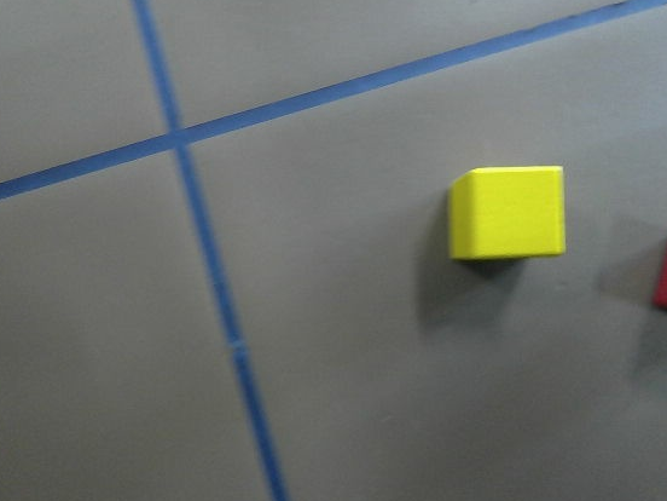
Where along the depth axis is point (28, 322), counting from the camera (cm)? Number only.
33.9

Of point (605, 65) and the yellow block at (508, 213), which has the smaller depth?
yellow block at (508, 213)

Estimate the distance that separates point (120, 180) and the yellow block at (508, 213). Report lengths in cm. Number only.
23.2

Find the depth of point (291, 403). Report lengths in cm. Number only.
34.4

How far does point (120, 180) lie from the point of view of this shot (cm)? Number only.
34.7

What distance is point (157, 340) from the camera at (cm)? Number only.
34.2

